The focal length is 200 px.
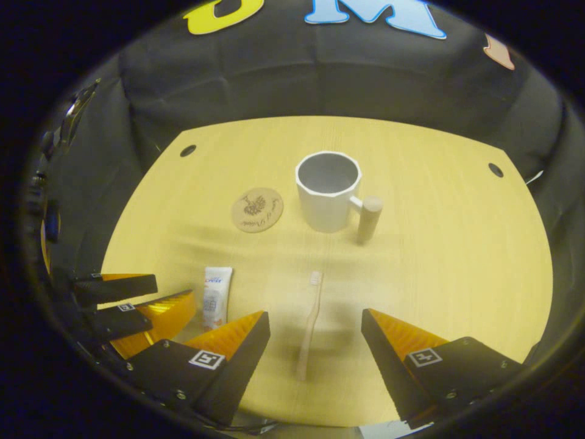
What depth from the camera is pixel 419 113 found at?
393mm

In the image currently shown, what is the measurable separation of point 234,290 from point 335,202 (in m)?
0.195

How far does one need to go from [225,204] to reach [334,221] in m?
0.202

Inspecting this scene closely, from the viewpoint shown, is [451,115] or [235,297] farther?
[451,115]

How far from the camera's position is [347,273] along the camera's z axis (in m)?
0.244

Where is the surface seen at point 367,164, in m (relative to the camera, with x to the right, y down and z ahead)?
(0.144, -0.122, 0.348)

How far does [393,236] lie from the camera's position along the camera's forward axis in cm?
26.0

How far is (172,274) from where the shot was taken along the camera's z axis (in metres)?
0.283

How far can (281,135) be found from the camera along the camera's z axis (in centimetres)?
44.0

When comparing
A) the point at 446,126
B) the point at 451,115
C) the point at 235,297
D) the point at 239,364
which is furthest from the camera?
the point at 446,126

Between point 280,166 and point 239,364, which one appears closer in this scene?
point 239,364

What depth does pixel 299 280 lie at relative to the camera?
251 millimetres

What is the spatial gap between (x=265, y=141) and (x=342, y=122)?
0.211 meters

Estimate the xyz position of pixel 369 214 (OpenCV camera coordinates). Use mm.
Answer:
(78, -6, 189)

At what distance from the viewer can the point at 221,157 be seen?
0.425m

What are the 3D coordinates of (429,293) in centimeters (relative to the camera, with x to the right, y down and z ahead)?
(18.5, 11.7, 20.3)

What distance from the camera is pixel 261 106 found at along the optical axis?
520 mm

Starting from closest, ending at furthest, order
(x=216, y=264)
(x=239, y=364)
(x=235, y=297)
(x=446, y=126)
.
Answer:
(x=239, y=364) → (x=235, y=297) → (x=216, y=264) → (x=446, y=126)

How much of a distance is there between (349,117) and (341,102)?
0.185 ft

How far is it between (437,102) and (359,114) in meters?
0.245

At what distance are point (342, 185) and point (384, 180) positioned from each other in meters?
0.111

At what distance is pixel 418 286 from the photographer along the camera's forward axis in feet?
0.698

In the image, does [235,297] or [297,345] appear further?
[235,297]
